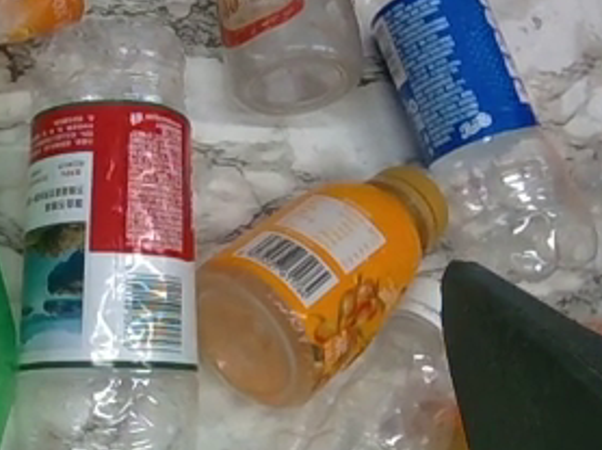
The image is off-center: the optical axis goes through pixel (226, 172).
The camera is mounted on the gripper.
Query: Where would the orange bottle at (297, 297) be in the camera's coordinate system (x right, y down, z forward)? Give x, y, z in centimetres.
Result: (2.5, 4.3, 29.3)
